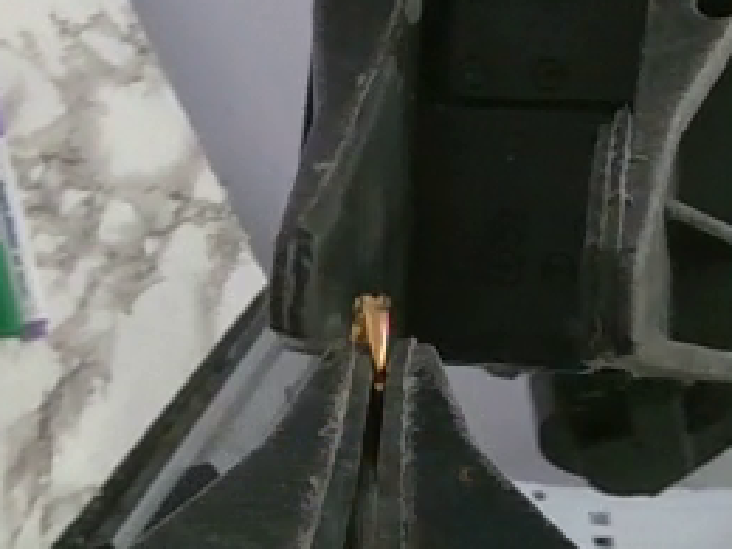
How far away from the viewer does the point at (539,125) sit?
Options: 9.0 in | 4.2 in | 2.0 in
9.0 in
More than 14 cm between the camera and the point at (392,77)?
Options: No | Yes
Yes
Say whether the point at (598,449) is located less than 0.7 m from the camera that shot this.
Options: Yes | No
Yes
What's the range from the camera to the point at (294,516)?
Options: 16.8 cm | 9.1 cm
9.1 cm
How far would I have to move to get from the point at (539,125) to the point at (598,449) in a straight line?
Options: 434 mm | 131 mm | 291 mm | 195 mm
131 mm
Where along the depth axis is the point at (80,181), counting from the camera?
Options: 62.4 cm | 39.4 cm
62.4 cm
